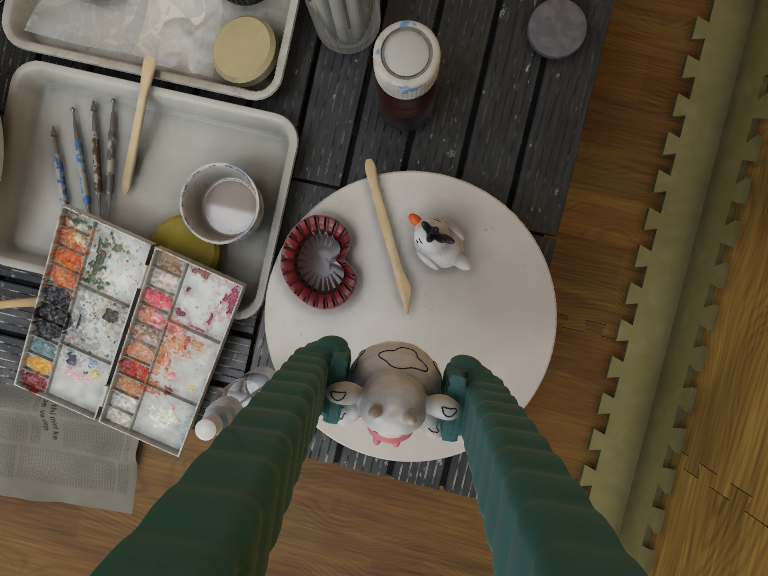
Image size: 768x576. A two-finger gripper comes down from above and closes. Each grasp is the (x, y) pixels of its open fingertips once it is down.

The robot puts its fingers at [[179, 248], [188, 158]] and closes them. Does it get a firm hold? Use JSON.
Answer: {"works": false, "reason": "slips"}

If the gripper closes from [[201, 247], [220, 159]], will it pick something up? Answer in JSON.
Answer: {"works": true}

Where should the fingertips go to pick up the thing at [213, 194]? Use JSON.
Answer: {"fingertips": [[220, 250], [250, 168]]}

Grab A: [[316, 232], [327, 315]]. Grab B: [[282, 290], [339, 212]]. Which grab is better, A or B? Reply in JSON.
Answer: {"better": "B", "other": "finger_hits_object"}

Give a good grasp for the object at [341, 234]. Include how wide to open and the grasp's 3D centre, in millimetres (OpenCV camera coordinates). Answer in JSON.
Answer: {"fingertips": [[271, 271], [364, 255]], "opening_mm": 86, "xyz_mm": [-60, -22, 434]}

